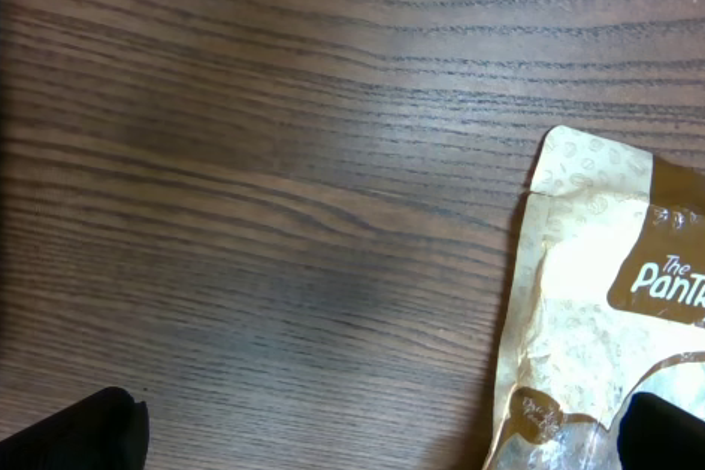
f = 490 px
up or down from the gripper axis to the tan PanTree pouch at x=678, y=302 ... down
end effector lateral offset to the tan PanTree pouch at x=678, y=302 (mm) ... right 127
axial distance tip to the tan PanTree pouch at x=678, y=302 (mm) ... 96
